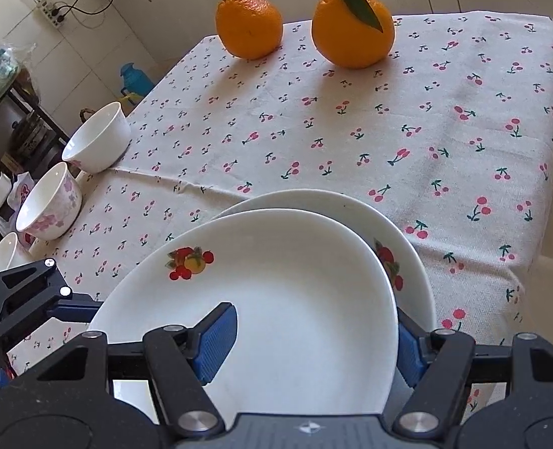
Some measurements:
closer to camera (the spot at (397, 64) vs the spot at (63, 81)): spot at (397, 64)
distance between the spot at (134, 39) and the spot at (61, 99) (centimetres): 51.6
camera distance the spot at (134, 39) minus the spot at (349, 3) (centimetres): 150.9
